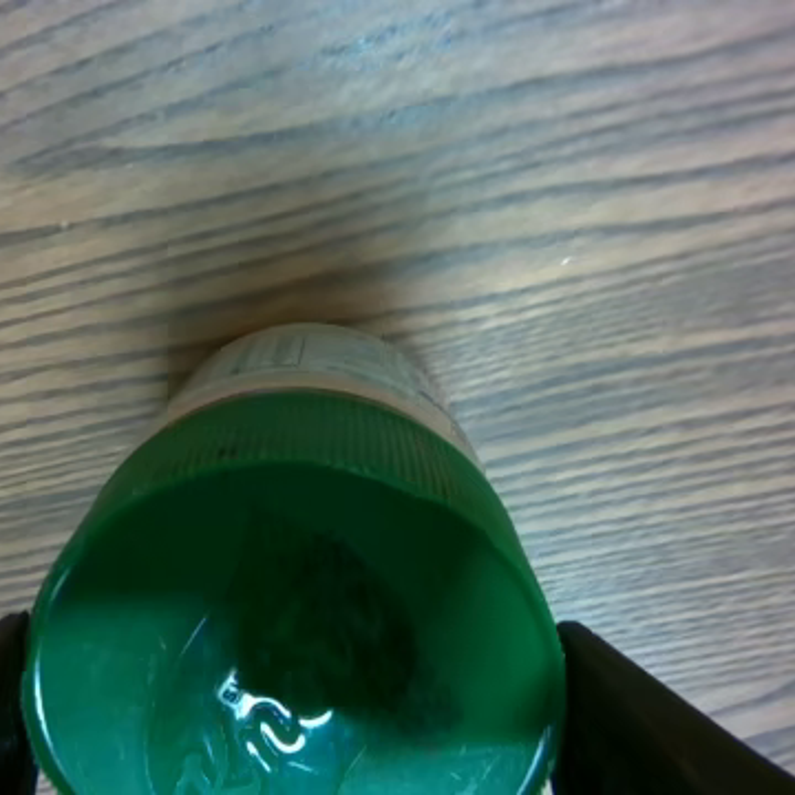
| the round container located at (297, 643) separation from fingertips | 20 millimeters. |
